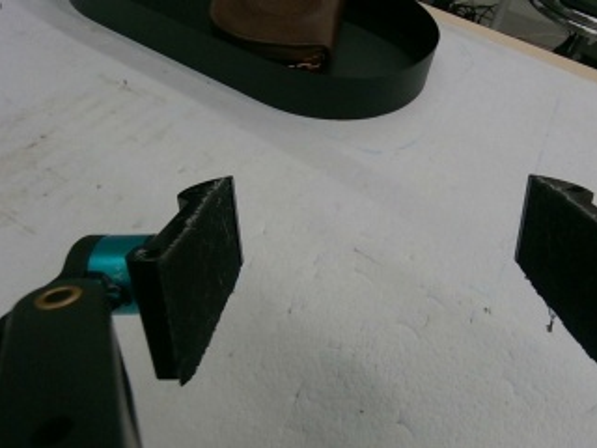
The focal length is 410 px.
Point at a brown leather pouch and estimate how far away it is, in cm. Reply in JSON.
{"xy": [282, 28], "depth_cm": 25.9}
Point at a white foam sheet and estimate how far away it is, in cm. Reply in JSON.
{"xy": [383, 348], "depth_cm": 16.0}
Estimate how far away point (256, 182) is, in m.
0.21
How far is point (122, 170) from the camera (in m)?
0.20
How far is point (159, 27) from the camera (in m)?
0.25
